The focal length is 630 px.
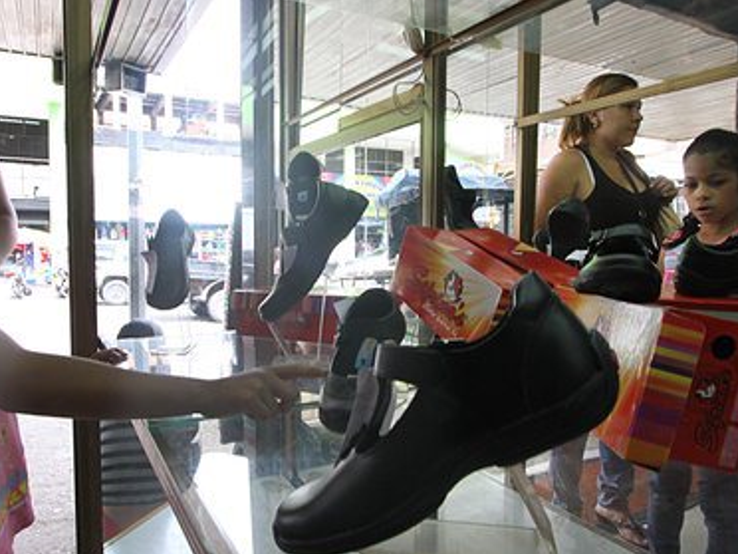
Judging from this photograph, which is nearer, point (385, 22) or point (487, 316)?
point (487, 316)

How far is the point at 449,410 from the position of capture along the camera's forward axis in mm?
300

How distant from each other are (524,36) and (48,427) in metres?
2.61

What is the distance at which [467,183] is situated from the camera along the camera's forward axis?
646 mm

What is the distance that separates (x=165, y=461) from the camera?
75cm

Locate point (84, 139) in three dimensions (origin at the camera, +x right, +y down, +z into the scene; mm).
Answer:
(-482, -231, 1043)

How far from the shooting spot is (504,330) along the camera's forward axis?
286 mm

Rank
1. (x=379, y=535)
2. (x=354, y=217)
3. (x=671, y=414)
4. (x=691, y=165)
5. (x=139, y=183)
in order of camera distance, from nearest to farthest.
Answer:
1. (x=671, y=414)
2. (x=379, y=535)
3. (x=691, y=165)
4. (x=354, y=217)
5. (x=139, y=183)

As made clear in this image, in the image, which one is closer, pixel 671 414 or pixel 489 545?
pixel 671 414

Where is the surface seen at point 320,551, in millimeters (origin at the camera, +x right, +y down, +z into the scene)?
(-24, 133, 300)

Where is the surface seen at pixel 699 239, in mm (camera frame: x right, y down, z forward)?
(177, -20, 350)

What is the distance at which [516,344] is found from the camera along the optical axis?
285 mm

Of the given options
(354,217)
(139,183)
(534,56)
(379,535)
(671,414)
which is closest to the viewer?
(671,414)

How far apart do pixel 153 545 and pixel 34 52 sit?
3.47 m

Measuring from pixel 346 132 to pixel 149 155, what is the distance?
4.17ft

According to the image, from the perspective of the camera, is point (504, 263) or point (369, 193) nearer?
point (504, 263)

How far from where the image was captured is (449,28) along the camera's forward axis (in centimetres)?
63

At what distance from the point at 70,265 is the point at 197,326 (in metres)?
0.60

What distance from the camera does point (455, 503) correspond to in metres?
0.52

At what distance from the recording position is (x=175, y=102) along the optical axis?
189 cm

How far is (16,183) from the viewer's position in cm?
405

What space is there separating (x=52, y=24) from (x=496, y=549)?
12.0 feet

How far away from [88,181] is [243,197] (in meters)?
0.46
